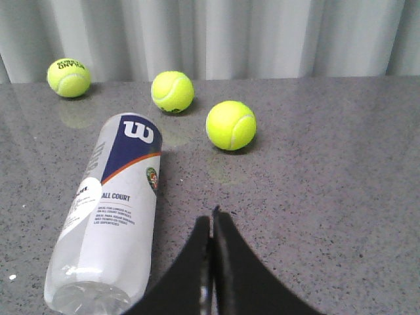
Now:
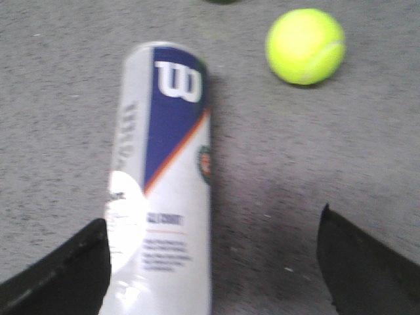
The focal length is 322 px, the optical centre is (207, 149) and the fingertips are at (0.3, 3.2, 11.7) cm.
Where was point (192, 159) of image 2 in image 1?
[143, 171]
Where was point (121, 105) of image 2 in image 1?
[95, 147]
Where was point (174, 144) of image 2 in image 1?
[129, 159]
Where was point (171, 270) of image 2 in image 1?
[117, 224]
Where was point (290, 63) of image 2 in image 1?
[220, 129]
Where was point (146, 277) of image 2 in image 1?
[96, 228]
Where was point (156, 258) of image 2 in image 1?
[106, 217]
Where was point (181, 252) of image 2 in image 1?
[125, 216]
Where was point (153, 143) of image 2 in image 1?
[113, 157]
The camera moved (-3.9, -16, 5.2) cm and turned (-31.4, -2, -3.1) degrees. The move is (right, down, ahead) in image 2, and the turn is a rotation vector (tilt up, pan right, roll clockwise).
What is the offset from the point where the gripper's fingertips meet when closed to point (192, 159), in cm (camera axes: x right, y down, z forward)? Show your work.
Match in image 1: (143, 171)
Lens distortion: small
With the camera's turn undone = (143, 171) rotated by (31.4, 2, 3.1) degrees = (152, -22)
Parallax in y = -22 - 159 = -181 px
Pixels from centre = -22 - 149 = -171 px
Depth = (focal length · move down - pixels from centre · move ahead) / parallax = (322 · (-16) - (-171) · 5.2) / (-181) = (-5152 - (-889.2)) / (-181) = -4262.8 / (-181) = 23.6 cm
Right of the camera = (x - centre x) · depth / focal length = (192 - 207) · 23.6 / 322 = -1.1 cm
Down from the camera = (y - centre y) · depth / focal length = (159 - 149) · 23.6 / 322 = 0.7 cm
Offset = (right, down, depth) - fingertips = (-1.1, 0.7, 23.6) - (0.3, 3.2, 11.7) = (-1.4, -2.5, 11.9) cm
Would closing now pinch that exact spot? no
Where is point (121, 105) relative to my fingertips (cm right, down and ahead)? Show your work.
Match in image 1: (95, 147)
Lens distortion: small
With the camera's turn undone = (95, 147) rotated by (31.4, 2, 3.1) degrees = (94, -56)
Parallax in y = -56 - 105 = -161 px
Pixels from centre = -56 - 149 = -205 px
Depth = (focal length · move down - pixels from centre · move ahead) / parallax = (322 · (-16) - (-205) · 5.2) / (-161) = (-5152 - (-1066)) / (-161) = -4086 / (-161) = 25.4 cm
Right of the camera = (x - centre x) · depth / focal length = (121 - 207) · 25.4 / 322 = -6.8 cm
Down from the camera = (y - centre y) · depth / focal length = (105 - 149) · 25.4 / 322 = -3.5 cm
Offset = (right, down, depth) - fingertips = (-6.8, -3.5, 25.4) - (0.3, 3.2, 11.7) = (-7.1, -6.7, 13.7) cm
Would closing now pinch that exact spot? no
